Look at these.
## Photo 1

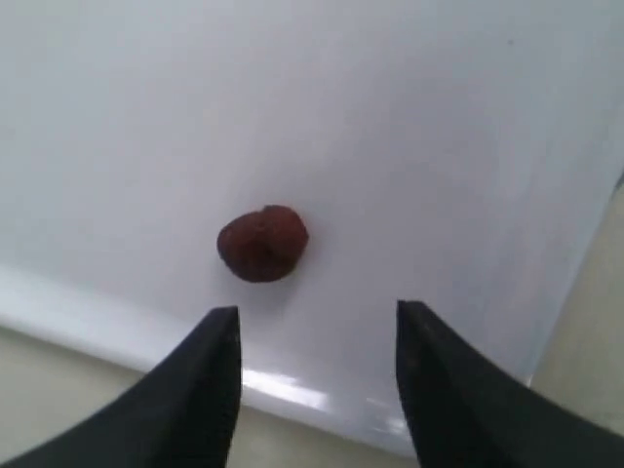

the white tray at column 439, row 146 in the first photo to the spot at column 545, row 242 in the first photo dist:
44 mm
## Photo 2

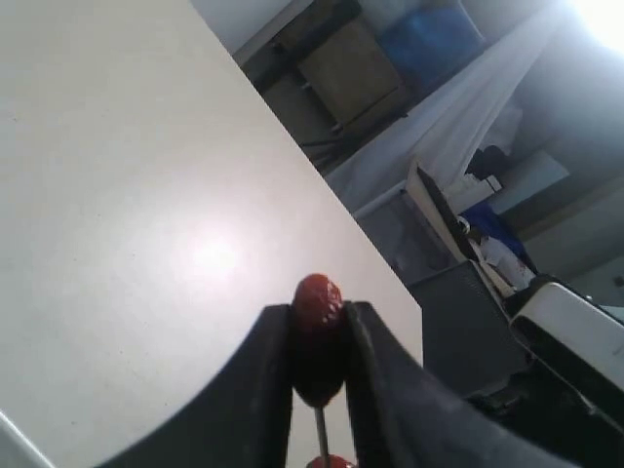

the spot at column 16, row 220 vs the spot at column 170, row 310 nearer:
the spot at column 16, row 220
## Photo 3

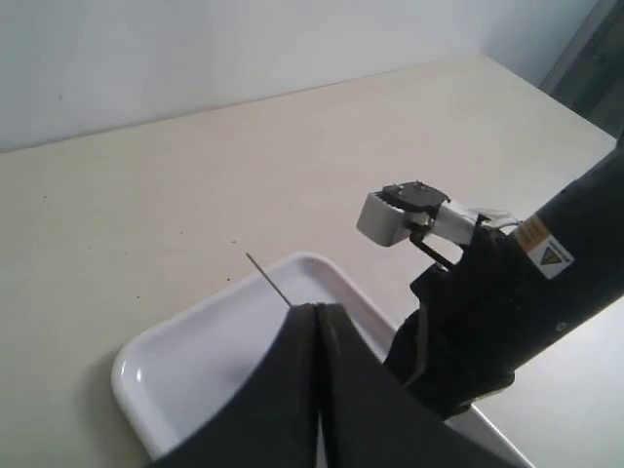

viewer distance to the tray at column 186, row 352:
324 mm
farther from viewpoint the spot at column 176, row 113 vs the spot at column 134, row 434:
the spot at column 176, row 113
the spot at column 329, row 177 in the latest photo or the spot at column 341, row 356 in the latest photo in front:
the spot at column 341, row 356 in the latest photo
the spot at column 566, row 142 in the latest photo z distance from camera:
768 mm
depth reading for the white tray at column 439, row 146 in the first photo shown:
149 mm
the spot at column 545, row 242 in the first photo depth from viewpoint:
150 mm
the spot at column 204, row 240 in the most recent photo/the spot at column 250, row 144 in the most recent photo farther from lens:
the spot at column 250, row 144 in the most recent photo
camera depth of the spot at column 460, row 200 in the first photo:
152 mm
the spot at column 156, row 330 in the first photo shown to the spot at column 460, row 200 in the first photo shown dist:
118 mm
